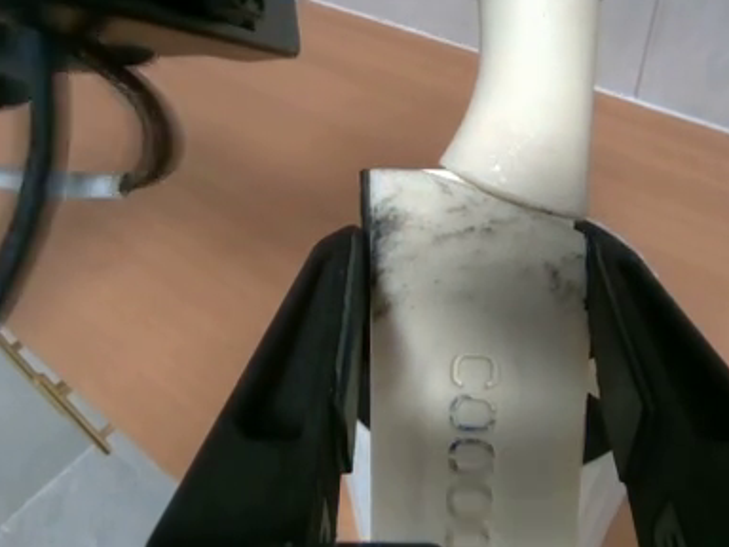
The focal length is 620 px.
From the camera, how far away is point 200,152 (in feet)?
2.42

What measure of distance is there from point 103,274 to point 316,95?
340 mm

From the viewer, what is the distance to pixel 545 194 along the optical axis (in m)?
0.12

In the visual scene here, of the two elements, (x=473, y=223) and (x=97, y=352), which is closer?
(x=473, y=223)

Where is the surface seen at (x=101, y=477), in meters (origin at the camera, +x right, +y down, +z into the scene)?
(-0.568, 0.446, 1.420)

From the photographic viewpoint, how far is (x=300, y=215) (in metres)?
0.64

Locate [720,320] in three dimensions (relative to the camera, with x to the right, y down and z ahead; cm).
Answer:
(28.7, 3.8, 47.3)

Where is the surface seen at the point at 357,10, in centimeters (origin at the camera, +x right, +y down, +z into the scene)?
(-0.7, -38.5, 90.9)

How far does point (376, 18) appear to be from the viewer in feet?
2.93

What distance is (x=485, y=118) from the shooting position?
119 mm

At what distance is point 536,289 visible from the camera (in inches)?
4.61

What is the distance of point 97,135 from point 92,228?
181mm

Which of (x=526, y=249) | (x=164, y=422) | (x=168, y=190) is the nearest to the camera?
(x=526, y=249)

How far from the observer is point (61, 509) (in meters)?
1.39

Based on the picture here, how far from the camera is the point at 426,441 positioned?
12.1cm

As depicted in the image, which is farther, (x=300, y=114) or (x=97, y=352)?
(x=300, y=114)

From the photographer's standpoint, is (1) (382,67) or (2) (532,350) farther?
(1) (382,67)

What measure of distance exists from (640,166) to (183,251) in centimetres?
46.9

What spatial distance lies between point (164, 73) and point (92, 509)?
96.9 cm

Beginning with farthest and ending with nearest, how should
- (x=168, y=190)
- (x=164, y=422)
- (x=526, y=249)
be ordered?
(x=168, y=190)
(x=164, y=422)
(x=526, y=249)

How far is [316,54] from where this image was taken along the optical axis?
2.833 feet

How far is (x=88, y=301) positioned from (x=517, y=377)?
555mm

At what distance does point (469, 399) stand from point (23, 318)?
0.58 meters
